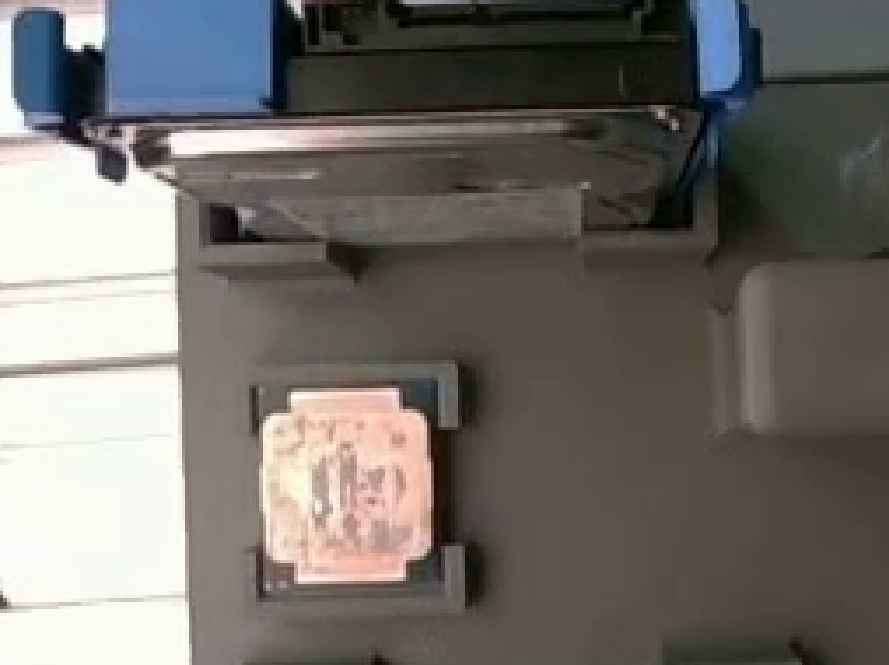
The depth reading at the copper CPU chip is 34.8 cm.
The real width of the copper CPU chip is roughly 4.3 cm.
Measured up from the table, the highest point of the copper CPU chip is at 2.3 cm.
